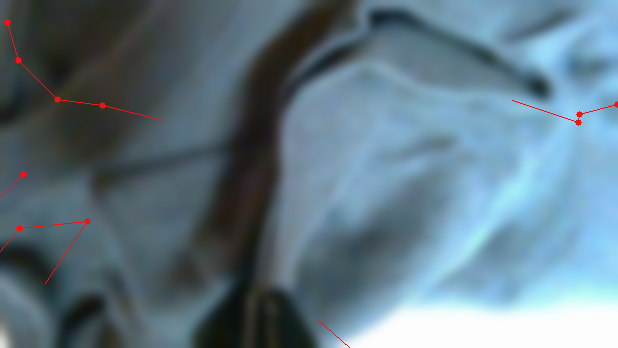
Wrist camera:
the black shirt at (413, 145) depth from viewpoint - 13.1 centimetres
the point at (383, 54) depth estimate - 11.1 centimetres
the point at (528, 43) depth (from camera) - 12.2 centimetres
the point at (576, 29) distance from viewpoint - 12.5 centimetres
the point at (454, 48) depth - 12.1 centimetres
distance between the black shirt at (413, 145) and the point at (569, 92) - 4.6 centimetres
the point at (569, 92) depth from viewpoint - 13.2 centimetres
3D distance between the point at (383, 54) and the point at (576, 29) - 5.6 centimetres
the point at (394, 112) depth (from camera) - 12.4 centimetres
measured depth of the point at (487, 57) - 12.4 centimetres
